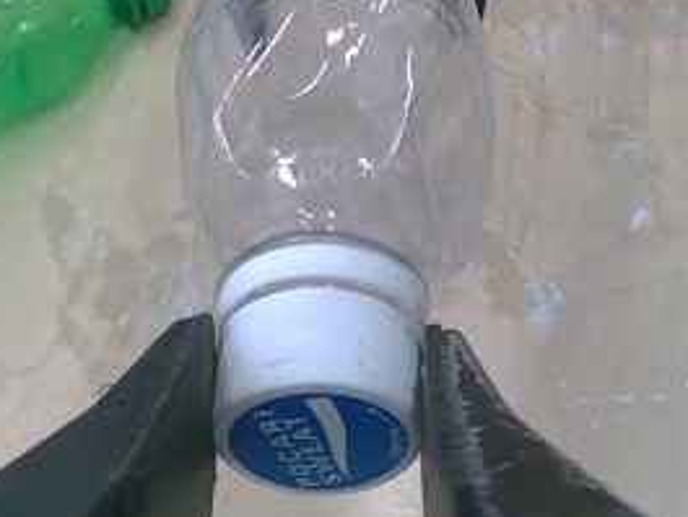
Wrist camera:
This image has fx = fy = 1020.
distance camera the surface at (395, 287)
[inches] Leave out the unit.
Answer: 5.6
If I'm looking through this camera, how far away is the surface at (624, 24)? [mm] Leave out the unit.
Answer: 385
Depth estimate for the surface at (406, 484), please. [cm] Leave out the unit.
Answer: 33.5
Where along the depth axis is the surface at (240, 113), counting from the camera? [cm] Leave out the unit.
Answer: 15.5
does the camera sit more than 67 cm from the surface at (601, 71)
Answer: no
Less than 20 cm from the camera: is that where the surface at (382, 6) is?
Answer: yes
